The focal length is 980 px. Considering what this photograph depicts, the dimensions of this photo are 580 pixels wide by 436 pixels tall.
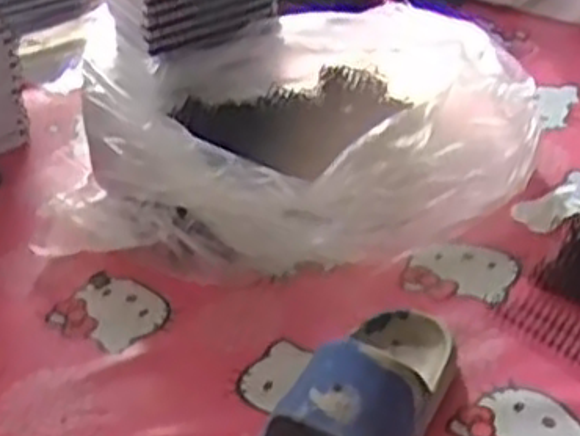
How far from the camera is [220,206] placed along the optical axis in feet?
2.35

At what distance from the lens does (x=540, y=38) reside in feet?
3.53

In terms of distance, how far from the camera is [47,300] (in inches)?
28.92

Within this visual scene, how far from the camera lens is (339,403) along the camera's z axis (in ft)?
1.86

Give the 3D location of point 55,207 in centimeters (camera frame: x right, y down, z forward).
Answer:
(-18.1, -0.8, 75.2)

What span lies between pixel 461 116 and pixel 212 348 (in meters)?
0.28

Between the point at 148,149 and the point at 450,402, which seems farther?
the point at 148,149

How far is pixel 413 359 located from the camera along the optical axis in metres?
0.65

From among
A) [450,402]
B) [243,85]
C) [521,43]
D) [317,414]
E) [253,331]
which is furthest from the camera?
[521,43]

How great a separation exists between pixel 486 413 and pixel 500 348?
0.06 m

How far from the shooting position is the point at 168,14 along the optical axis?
0.85m

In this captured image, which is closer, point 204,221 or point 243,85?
point 204,221

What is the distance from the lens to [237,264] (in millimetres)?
732

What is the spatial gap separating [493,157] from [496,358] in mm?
193

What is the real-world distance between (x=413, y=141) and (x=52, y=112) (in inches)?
15.14

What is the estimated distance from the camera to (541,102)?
0.98 metres

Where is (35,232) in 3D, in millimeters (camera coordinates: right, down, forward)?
(-201, 12, 767)

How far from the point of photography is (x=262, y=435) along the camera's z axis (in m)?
0.58

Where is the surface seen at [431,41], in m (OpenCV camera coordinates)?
(0.120, -0.149, 0.854)

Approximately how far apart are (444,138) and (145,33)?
0.28 metres

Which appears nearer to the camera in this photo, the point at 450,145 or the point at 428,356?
the point at 428,356

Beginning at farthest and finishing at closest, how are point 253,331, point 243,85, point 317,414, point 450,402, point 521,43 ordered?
1. point 521,43
2. point 243,85
3. point 253,331
4. point 450,402
5. point 317,414

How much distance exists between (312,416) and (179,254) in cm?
21.0
